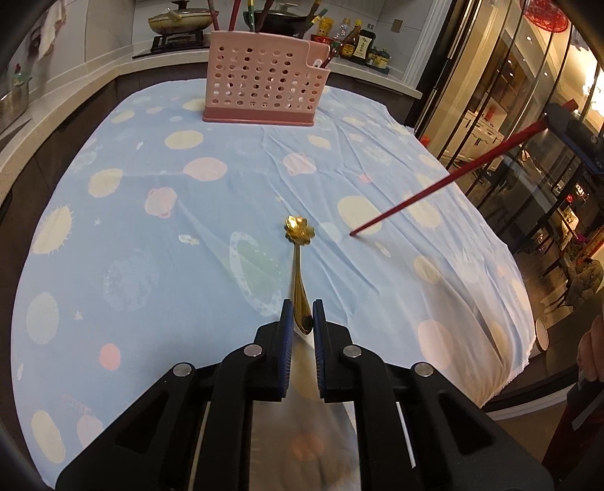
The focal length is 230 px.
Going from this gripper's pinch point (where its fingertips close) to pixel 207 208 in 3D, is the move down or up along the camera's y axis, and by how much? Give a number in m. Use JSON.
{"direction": "up", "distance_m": 0.068}

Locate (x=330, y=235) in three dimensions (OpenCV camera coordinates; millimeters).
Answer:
(25, -9, 210)

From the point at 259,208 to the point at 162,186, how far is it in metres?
0.105

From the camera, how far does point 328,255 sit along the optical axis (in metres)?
0.196

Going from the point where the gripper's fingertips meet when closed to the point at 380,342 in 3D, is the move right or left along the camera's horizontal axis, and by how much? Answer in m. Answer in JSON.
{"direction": "right", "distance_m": 0.059}

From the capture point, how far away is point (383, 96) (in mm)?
868

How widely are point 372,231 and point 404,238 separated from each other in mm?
42

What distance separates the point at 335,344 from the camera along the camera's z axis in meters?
0.087

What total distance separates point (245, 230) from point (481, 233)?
1.189ft

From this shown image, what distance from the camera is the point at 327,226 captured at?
0.712 feet

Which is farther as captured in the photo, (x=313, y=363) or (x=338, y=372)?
(x=313, y=363)

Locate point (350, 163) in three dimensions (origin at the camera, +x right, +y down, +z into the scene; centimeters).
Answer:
(6.6, -11.2, 30.1)

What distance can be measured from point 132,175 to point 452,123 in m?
2.551

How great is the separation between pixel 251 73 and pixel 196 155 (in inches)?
5.73

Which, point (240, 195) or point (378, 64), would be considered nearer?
point (240, 195)

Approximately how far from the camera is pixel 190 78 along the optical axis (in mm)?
577

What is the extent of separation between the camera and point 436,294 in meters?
0.200

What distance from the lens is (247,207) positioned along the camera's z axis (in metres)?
0.206

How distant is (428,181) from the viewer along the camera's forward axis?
343 millimetres

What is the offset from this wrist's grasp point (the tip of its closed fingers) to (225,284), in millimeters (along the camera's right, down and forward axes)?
(-54, -7, 27)

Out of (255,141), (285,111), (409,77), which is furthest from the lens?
(409,77)

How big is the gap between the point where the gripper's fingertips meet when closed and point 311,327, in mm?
29

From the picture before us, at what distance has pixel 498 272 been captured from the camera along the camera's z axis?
0.251 m

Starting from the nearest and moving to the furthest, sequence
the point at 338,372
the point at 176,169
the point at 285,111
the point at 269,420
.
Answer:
1. the point at 338,372
2. the point at 269,420
3. the point at 176,169
4. the point at 285,111

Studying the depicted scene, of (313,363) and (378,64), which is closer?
(313,363)

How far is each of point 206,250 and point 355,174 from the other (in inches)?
8.23

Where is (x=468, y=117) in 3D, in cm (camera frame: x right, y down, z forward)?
(206.5, -158.9, 200.3)
